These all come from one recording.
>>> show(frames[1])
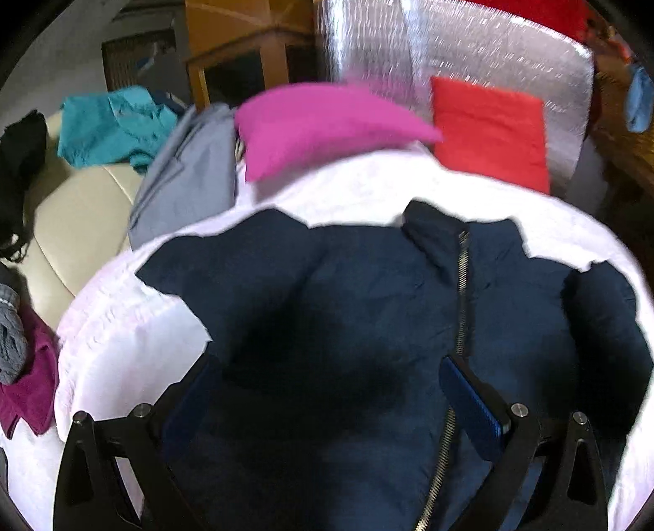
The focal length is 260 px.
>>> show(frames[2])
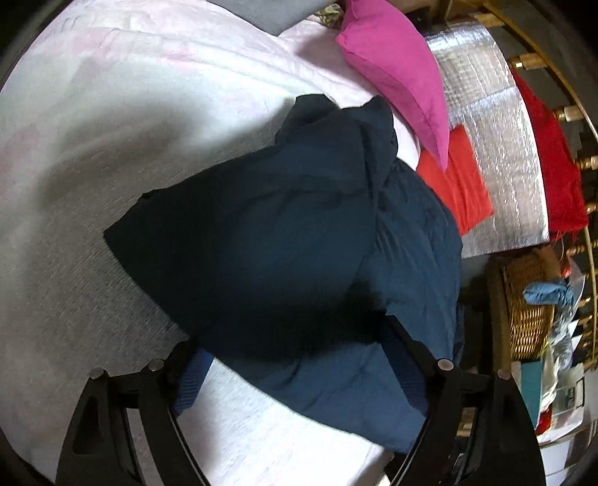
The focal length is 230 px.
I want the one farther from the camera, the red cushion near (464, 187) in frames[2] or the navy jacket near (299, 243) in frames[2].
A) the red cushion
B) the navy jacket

A

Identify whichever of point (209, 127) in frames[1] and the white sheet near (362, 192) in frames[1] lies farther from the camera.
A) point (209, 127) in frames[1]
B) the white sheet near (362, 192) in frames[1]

A

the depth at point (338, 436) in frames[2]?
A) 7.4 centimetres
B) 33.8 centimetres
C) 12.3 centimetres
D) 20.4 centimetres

D

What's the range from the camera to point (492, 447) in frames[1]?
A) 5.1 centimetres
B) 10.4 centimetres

A

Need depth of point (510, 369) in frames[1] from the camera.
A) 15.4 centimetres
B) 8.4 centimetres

A

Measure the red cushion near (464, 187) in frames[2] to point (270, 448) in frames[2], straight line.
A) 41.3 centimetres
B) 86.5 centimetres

B

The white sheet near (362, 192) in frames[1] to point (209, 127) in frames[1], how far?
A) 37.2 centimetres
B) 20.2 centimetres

A

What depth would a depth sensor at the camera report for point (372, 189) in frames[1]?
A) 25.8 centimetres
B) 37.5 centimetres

B

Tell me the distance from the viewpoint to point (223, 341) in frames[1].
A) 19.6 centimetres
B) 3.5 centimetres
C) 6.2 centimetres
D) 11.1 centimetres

A

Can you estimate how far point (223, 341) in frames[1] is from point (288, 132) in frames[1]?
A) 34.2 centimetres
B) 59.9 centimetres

A

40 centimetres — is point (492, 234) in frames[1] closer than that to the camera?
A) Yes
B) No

A

